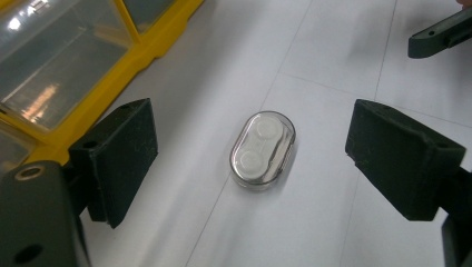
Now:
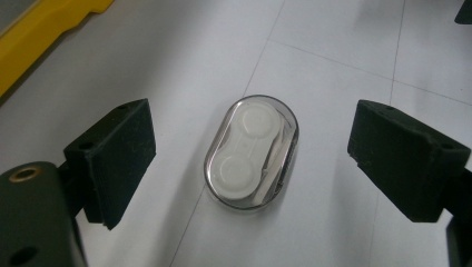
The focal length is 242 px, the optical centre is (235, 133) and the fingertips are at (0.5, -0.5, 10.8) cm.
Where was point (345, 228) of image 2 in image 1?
[331, 205]
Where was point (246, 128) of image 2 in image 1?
[259, 133]
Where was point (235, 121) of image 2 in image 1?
[251, 128]
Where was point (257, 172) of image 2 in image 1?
[265, 162]
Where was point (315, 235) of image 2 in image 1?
[308, 208]
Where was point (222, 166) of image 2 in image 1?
[242, 157]
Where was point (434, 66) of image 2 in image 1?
[410, 89]
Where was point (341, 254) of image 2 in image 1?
[326, 222]
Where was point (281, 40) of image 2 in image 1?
[288, 72]
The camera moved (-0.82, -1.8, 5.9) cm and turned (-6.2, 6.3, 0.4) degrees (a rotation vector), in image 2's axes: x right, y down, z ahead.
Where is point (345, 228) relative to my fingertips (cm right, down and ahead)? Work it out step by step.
Match in image 1: (331, 205)
Lens distortion: small
Without the rotation = (331, 205) rotated by (6.2, -6.3, -0.4) degrees = (300, 175)
Disparity in y = 175 - 228 = -53 px
Pixels from centre = 175 - 133 = 42 px
Depth = (focal length * move down - pixels from centre * move ahead) / disparity = (242 * (-1.8) - 42 * 5.9) / (-53) = (-435.6 - 247.8) / (-53) = -683.4 / (-53) = 12.9 cm
Right of the camera = (x - centre x) * depth / focal length = (345 - 235) * 12.9 / 242 = 5.9 cm
Down from the camera = (y - centre y) * depth / focal length = (228 - 133) * 12.9 / 242 = 5.1 cm
Offset = (right, down, depth) - fingertips = (5.9, 5.1, 12.9) - (0.5, -0.5, 10.8) = (5.4, 5.6, 2.1) cm
Would the fingertips close on that exact spot? no
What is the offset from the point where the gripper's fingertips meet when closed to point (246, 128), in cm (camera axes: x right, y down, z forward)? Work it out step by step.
Match in image 1: (259, 133)
Lens distortion: small
Without the rotation = (259, 133) rotated by (6.2, -6.3, -0.4) degrees = (232, 107)
Disparity in y = 107 - 128 = -21 px
Pixels from centre = 107 - 133 = -26 px
Depth = (focal length * move down - pixels from centre * move ahead) / disparity = (242 * (-1.8) - (-26) * 5.9) / (-21) = (-435.6 - (-153.4)) / (-21) = -282.2 / (-21) = 13.4 cm
Right of the camera = (x - centre x) * depth / focal length = (246 - 235) * 13.4 / 242 = 0.6 cm
Down from the camera = (y - centre y) * depth / focal length = (128 - 133) * 13.4 / 242 = -0.3 cm
Offset = (right, down, depth) - fingertips = (0.6, -0.3, 13.4) - (0.5, -0.5, 10.8) = (0.1, 0.2, 2.6) cm
Would the fingertips close on that exact spot? no
